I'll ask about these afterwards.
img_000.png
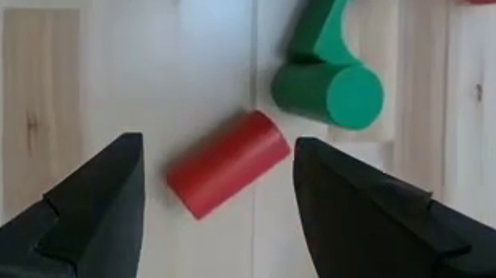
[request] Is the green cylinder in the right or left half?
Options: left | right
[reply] right
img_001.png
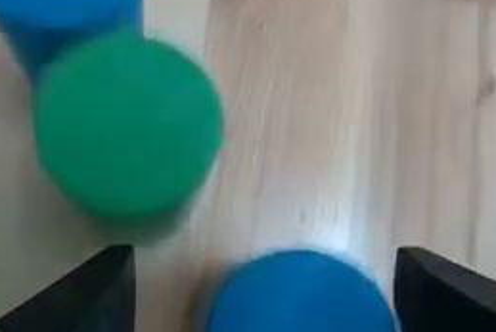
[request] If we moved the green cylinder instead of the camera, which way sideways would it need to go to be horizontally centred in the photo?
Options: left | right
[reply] right
